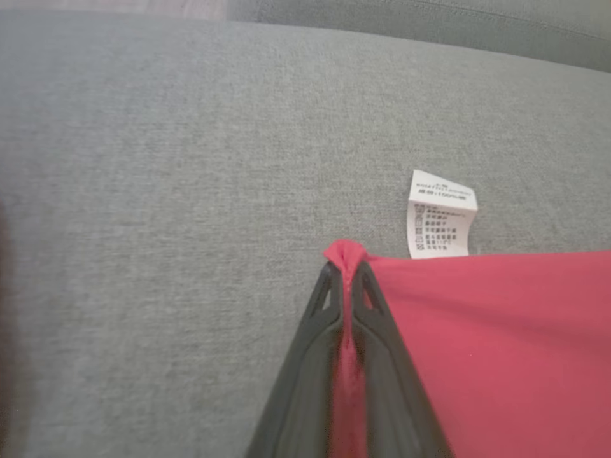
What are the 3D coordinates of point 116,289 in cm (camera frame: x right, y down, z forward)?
(-6.2, 2.0, 10.8)

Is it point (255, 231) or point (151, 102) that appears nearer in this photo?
point (255, 231)

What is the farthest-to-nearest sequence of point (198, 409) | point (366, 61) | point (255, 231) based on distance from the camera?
point (366, 61)
point (255, 231)
point (198, 409)

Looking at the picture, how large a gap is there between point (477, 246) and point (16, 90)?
220 mm

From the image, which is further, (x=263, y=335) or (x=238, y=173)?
(x=238, y=173)

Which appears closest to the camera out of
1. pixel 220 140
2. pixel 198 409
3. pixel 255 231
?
pixel 198 409

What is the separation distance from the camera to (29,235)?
0.117 m

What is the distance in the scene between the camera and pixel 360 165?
0.462ft

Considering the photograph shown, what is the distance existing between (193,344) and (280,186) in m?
0.067

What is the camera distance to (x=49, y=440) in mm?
87

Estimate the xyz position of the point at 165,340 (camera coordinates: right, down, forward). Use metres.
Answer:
(-0.043, 0.035, 0.101)

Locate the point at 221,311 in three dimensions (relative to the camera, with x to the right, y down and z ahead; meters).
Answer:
(-0.027, 0.027, 0.105)

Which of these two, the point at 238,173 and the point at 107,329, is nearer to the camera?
the point at 107,329

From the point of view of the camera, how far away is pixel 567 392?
89 millimetres

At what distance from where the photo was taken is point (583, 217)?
0.132 metres

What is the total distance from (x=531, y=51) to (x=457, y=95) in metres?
0.304

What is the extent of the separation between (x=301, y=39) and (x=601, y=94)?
0.706 ft

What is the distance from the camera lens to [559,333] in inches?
3.90

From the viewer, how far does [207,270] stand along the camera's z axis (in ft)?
0.369

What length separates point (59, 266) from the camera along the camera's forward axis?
0.367 feet

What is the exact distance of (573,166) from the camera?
150mm

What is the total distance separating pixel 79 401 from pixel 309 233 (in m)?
0.086

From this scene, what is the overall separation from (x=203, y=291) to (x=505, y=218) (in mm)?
127
